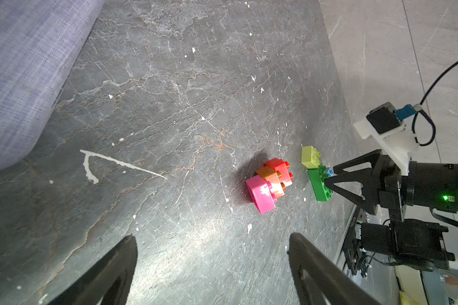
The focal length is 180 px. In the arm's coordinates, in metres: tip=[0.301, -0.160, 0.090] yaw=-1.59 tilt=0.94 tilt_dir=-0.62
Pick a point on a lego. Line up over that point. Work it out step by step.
Lego: at (317, 175)
Spot straight below the gripper: (159, 227)
Gap right in the picture ≈ 0.307 m
Gap up in the picture ≈ 0.063 m
Picture right, in the arm's axes = (cos(yaw), sin(yaw)) = (cos(-1.59), sin(-1.59)) = (-0.019, -1.000)
Picture up, in the arm's axes = (-sin(yaw), cos(yaw)) = (1.000, -0.019)
Move = gap right × picture right + gap up × picture up = 0.307 × (-0.019, -1.000) + 0.063 × (1.000, -0.019) = (0.057, -0.308) m
Target = tip + move = (0.301, -0.160) + (0.057, -0.308) = (0.358, -0.468) m
Length of the move = √(0.057² + (-0.308)²) = 0.313 m
Lined up before the move (within 0.02 m)? 0.313 ≥ 0.02, so no
